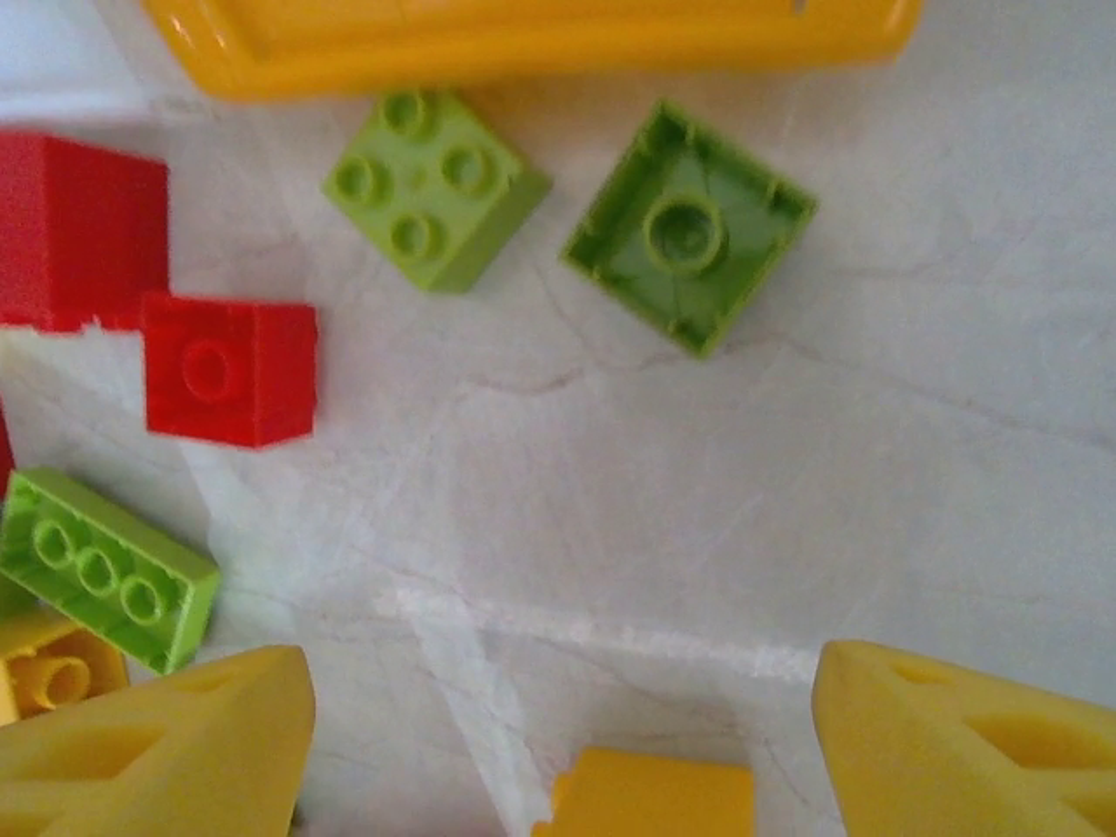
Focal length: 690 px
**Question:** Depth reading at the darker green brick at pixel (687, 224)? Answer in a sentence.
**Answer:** It's roughly 121mm from the lens.

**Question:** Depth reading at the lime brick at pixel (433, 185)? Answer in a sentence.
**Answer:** It's roughly 129mm from the lens.

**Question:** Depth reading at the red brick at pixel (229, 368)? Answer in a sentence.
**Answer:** It's roughly 146mm from the lens.

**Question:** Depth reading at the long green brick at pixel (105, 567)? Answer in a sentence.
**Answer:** It's roughly 184mm from the lens.

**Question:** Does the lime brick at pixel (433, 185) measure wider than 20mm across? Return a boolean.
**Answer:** True

